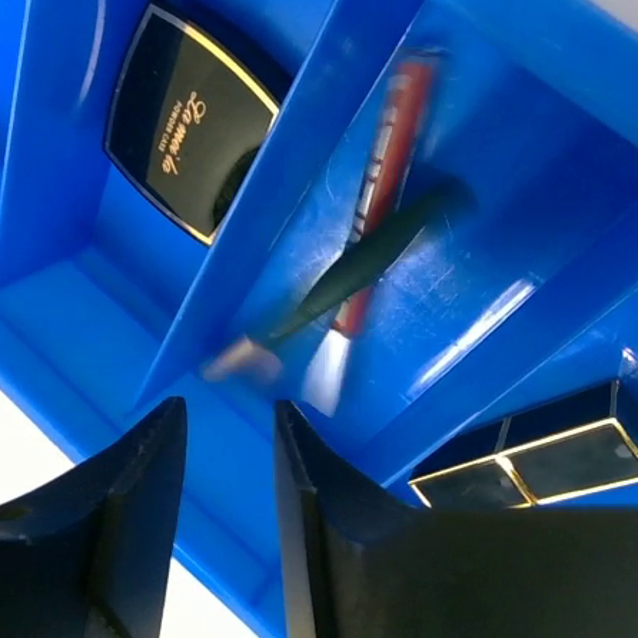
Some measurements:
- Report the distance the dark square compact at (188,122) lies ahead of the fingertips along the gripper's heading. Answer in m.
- 0.096 meters
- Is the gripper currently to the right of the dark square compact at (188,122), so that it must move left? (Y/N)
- Y
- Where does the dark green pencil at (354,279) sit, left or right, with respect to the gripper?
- right
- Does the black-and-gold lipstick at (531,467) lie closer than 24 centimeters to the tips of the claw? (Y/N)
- Y
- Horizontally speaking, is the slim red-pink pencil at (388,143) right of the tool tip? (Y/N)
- Y
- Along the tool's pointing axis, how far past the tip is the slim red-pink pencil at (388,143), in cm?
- 7.2 centimeters
